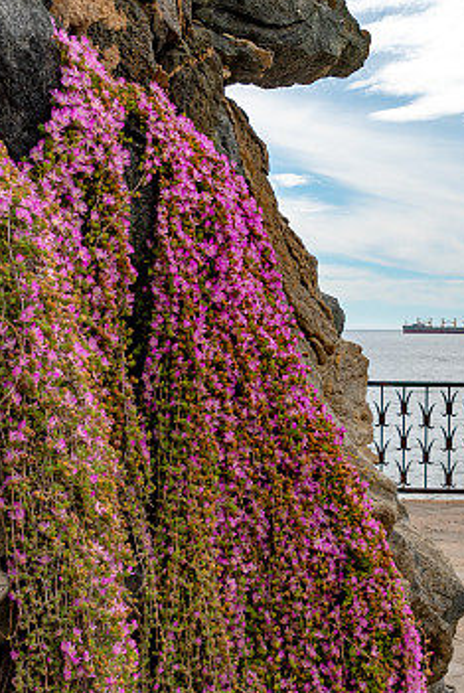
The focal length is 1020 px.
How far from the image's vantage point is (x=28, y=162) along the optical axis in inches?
99.6

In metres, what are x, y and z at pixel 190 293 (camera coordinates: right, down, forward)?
(-0.11, -0.15, 2.81)

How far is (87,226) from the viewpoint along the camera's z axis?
2640 millimetres

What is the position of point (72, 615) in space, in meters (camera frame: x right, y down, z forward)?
(-0.33, 0.56, 2.16)

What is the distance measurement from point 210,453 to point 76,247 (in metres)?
0.66

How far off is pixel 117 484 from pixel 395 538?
1.36 m

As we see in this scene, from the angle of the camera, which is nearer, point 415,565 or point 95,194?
point 95,194

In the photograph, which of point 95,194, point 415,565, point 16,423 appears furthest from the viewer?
point 415,565

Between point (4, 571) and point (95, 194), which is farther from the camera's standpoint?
point (95, 194)

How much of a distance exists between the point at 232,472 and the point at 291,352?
450 millimetres

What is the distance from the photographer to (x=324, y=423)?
315 centimetres

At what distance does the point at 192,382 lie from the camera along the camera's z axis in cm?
275

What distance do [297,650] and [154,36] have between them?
6.15 feet

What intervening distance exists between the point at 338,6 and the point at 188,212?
2.46m

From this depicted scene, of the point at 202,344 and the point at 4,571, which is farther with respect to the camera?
the point at 202,344

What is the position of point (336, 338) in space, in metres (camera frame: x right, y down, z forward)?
(0.41, -0.03, 3.97)

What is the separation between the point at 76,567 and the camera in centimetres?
216

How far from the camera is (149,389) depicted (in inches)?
107

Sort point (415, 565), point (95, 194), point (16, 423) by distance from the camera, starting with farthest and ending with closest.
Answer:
1. point (415, 565)
2. point (95, 194)
3. point (16, 423)

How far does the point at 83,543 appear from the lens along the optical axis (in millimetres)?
2209

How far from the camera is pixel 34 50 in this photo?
99.8 inches

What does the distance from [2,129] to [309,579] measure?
1.49 metres

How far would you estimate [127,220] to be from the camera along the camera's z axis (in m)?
2.70
